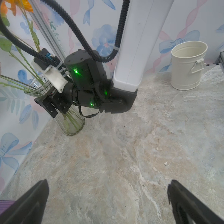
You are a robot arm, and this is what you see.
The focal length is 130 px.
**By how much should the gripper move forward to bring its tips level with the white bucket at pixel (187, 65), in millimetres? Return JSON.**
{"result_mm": 336}

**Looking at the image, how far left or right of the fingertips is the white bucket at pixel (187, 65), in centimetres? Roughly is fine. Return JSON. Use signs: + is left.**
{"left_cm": -25}

